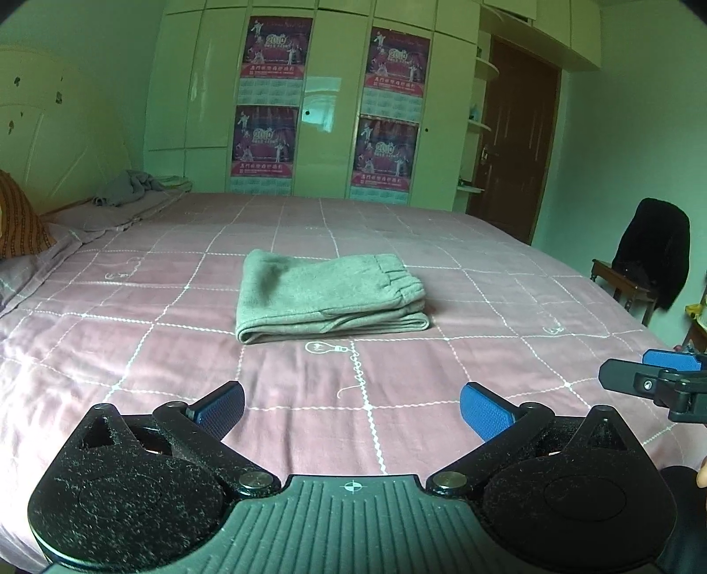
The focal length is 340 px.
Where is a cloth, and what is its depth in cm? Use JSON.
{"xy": [288, 297], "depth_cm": 56.5}
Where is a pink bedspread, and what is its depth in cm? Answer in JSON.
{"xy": [131, 326], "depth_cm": 46.2}
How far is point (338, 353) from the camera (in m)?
0.466
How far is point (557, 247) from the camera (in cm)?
285.2
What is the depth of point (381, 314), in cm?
52.7
